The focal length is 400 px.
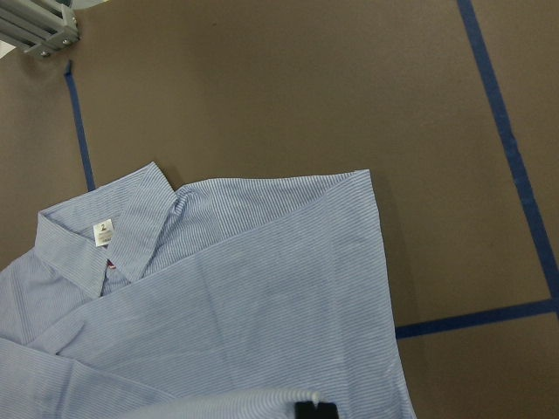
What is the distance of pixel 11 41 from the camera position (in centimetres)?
42.9

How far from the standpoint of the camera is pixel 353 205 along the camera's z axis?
1.113ft

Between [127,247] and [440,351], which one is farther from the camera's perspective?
[127,247]

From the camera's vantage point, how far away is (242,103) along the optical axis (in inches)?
15.28

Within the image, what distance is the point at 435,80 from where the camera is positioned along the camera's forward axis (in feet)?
1.090

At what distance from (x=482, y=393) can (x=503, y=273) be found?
93 mm

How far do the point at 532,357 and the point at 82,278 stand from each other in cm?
42.3

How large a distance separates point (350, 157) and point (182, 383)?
26.6 cm

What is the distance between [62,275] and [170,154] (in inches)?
7.21

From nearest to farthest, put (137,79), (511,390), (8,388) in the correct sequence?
1. (511,390)
2. (137,79)
3. (8,388)

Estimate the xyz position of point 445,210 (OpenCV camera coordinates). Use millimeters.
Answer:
(133, 2, 324)

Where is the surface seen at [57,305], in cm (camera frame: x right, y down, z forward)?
(-24.6, 10.8, 44.5)

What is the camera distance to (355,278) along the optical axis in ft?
1.100

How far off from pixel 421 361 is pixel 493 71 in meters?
0.239

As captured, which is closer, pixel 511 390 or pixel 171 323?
pixel 511 390

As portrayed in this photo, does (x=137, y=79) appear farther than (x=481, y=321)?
Yes

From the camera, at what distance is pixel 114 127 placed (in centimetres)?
43.5

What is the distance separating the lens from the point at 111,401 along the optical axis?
414 millimetres

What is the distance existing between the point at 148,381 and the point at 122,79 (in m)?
0.315

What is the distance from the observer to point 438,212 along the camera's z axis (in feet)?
1.070

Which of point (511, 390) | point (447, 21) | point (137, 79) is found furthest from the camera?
point (137, 79)

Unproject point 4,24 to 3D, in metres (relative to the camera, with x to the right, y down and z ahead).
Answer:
(-0.276, -0.184, 0.401)

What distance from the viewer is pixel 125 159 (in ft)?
1.404
